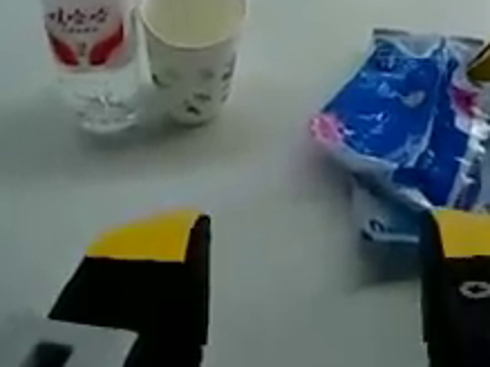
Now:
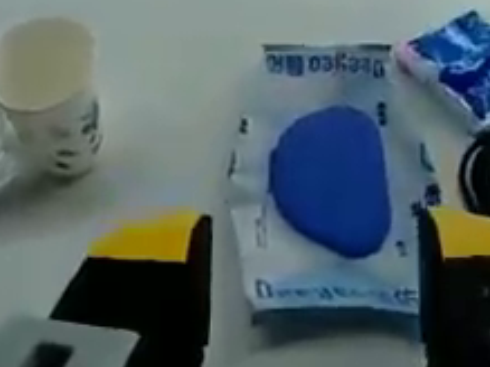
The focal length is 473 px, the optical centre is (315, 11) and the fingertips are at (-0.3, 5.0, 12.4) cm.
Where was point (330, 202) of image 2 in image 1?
[428, 164]
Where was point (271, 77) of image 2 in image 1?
[379, 57]
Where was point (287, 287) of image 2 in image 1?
[397, 227]
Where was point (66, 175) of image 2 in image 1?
[190, 122]
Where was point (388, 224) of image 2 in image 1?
[477, 190]
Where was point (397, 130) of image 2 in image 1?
[485, 113]
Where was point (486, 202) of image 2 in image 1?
out of view
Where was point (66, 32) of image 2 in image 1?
out of view
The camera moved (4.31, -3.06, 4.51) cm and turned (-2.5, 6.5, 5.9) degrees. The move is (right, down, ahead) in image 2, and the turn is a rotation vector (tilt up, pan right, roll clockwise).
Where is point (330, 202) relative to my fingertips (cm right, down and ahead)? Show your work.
In image 1: (428, 164)
Lens distortion: large, but it mostly cancels out here
With the camera's turn undone = (428, 164) rotated by (2.5, -6.5, -5.9) degrees = (385, 129)
Shift in y = 129 − 202 = -73 px
Pixels from centre = 129 − 11 = 118 px
Depth = (focal length × move down − pixels from centre × move ahead) / shift = (473 × (-3.06) − 118 × 4.51) / (-73) = (-1447.38 − 532.18) / (-73) = -1979.56 / (-73) = 27.1 cm
Right of the camera ≈ 0.9 cm
Down from the camera ≈ 11.6 cm
From the fingertips = (right, down, depth) − fingertips = (0.9, 11.6, 27.1) − (-0.3, 5.0, 12.4) = (1.2, 6.6, 14.7) cm
If I closed now, would that point be between the fingertips? no
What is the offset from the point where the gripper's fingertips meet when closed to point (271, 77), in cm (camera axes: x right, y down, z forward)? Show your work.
In image 1: (379, 57)
Lens distortion: small
With the camera's turn undone = (379, 57) rotated by (2.5, -6.5, -5.9) degrees = (328, 32)
Shift in x = 328 − 271 = 57 px
Pixels from centre = 328 − 315 = 13 px
Depth = (focal length × move right − pixels from centre × move ahead) / shift = (473 × 4.31 − 13 × 4.51) / 57 = (2038.63 − 58.63) / 57 = 1980 / 57 = 34.7 cm
Right of the camera = (x − centre x) × depth / focal length = (271 − 315) × 34.7 / 473 = -3.2 cm
Down from the camera = (y − centre y) × depth / focal length = (77 − 11) × 34.7 / 473 = 4.8 cm
From the fingertips = (right, down, depth) − fingertips = (-3.2, 4.8, 34.7) − (-0.3, 5.0, 12.4) = (-2.9, -0.2, 22.3) cm
If I closed now, would that point be between the fingertips? no
